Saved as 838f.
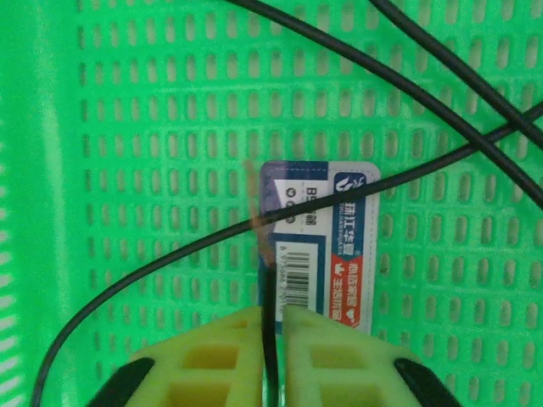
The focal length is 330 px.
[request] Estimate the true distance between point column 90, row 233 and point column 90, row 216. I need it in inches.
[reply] 0.2 inches.
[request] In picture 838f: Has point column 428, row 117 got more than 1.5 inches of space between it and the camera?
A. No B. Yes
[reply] B. Yes
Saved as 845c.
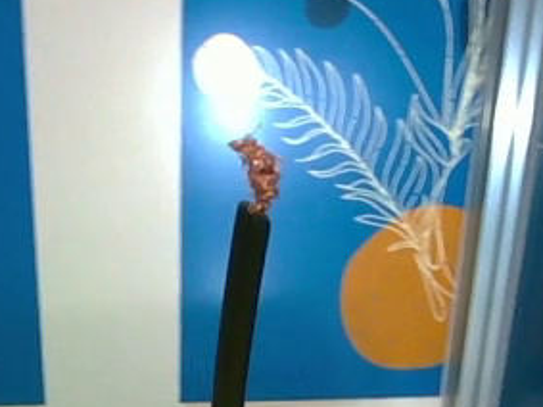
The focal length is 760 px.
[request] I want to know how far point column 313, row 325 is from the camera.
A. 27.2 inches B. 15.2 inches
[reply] A. 27.2 inches
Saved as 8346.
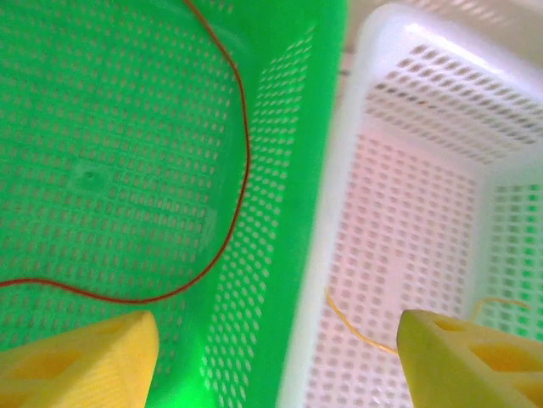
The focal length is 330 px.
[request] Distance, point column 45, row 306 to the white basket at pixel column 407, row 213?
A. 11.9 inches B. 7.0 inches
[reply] A. 11.9 inches
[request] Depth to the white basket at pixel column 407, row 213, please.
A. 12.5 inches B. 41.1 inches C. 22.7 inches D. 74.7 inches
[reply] A. 12.5 inches
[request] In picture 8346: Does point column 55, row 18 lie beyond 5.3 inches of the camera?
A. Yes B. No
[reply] A. Yes
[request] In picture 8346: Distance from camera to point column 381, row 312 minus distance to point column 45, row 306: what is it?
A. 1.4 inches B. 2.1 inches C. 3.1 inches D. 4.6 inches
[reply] C. 3.1 inches
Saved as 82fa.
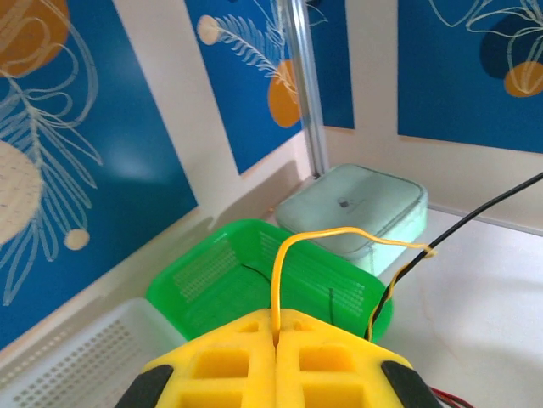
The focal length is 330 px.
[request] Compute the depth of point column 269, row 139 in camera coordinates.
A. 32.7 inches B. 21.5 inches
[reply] A. 32.7 inches
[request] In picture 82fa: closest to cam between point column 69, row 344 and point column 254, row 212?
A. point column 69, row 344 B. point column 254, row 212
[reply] A. point column 69, row 344
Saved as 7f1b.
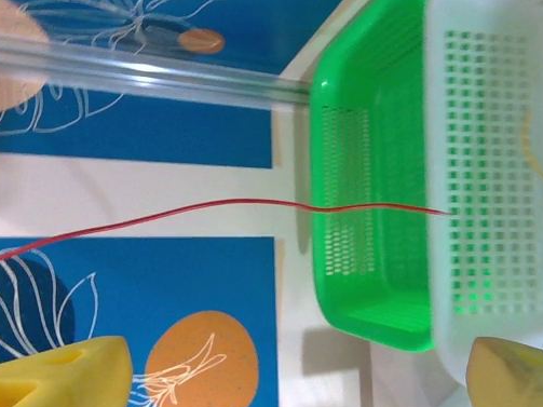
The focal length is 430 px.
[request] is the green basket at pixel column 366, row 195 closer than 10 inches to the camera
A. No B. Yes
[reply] A. No
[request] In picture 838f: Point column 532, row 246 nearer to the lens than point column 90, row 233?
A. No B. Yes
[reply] B. Yes
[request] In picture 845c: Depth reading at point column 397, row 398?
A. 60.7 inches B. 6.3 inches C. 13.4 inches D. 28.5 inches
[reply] D. 28.5 inches
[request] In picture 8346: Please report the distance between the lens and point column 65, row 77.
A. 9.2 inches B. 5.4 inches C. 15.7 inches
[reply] A. 9.2 inches
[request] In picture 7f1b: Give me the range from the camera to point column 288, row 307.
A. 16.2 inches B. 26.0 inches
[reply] B. 26.0 inches
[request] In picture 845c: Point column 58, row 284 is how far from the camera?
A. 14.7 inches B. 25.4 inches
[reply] B. 25.4 inches
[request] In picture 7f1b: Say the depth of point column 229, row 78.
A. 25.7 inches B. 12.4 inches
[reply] A. 25.7 inches
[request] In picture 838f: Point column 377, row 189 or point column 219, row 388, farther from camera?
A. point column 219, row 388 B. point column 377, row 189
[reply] B. point column 377, row 189
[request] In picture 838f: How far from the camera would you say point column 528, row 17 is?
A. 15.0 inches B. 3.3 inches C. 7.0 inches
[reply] B. 3.3 inches
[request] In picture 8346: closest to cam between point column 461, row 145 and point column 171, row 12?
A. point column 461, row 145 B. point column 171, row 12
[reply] B. point column 171, row 12
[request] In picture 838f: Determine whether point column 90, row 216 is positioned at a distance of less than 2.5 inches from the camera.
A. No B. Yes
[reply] A. No
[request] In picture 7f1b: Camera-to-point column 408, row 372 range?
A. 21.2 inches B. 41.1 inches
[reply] A. 21.2 inches
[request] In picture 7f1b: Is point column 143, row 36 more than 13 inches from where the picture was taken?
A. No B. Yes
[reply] B. Yes
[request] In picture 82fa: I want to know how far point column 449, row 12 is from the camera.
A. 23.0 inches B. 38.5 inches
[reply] A. 23.0 inches
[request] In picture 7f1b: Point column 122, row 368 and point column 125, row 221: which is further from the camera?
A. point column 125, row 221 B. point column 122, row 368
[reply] A. point column 125, row 221
